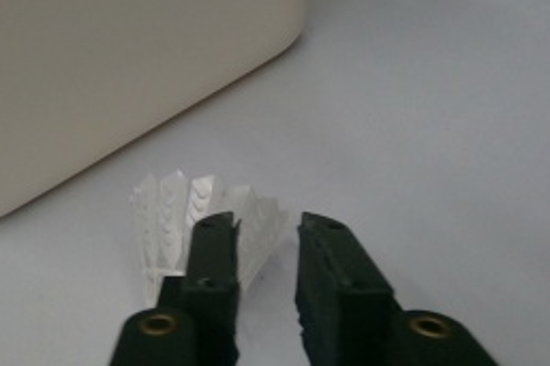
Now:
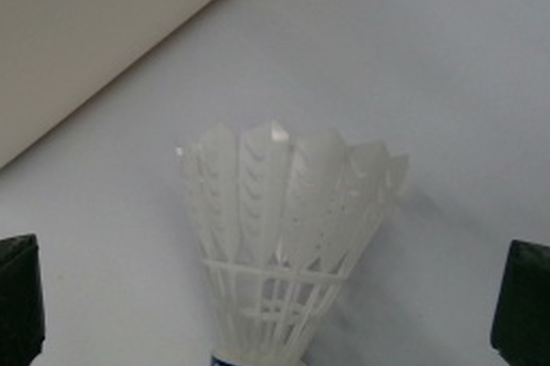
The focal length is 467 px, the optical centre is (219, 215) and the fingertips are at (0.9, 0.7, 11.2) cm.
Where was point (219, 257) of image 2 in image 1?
[147, 265]
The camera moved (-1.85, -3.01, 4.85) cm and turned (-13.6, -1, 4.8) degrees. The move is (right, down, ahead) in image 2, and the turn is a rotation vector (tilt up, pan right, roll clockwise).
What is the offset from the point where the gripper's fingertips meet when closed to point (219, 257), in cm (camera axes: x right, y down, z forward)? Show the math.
Same point in image 1: (147, 265)
Lens distortion: small
With the camera's turn undone = (147, 265) rotated by (13.6, 1, -4.8) degrees = (155, 159)
Disparity in y = 159 - 257 = -98 px
Pixels from centre = 159 - 215 = -56 px
Depth = (focal length * move down - pixels from centre * move ahead) / disparity = (467 * (-3.01) - (-56) * 4.85) / (-98) = (-1405.67 - (-271.6)) / (-98) = -1134.07 / (-98) = 11.6 cm
Right of the camera = (x - centre x) * depth / focal length = (219 - 219) * 11.6 / 467 = 0.0 cm
Down from the camera = (y - centre y) * depth / focal length = (257 - 215) * 11.6 / 467 = 1.0 cm
From the fingertips = (right, down, depth) - fingertips = (0.0, 1.0, 11.6) - (0.9, 0.7, 11.2) = (-0.9, 0.3, 0.4) cm
Would the fingertips close on that exact spot? yes
